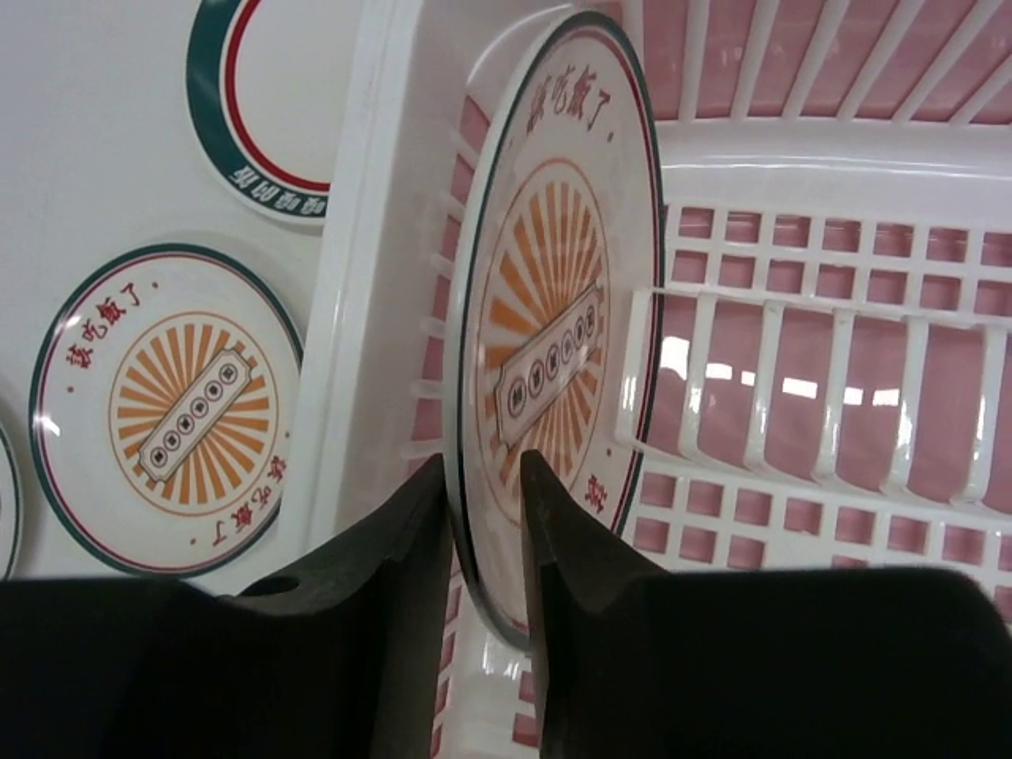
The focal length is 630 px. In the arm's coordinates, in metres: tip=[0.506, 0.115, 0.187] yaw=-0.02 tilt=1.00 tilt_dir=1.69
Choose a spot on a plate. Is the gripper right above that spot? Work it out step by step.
Plate: pixel (166, 378)
Going straight down, the gripper lands at: (487, 464)
Error right in the picture ≈ -0.224 m
Error up in the picture ≈ 0.048 m
Picture right, in the arm's axes = (cos(yaw), sin(yaw)) = (cos(-0.02), sin(-0.02)) = (1.000, -0.020)
Picture up, in the arm's axes = (-sin(yaw), cos(yaw)) = (0.020, 1.000)
Move = error right × picture right + error up × picture up = -0.224 × (1.000, -0.020) + 0.048 × (0.020, 1.000) = (-0.223, 0.052) m
Goal = tip + move = (0.506, 0.115) + (-0.223, 0.052) = (0.283, 0.167) m
Distance to move = √((-0.223)² + 0.052²) = 0.229 m
Lined up (within 0.02 m)? 0.229 ≥ 0.02, so no
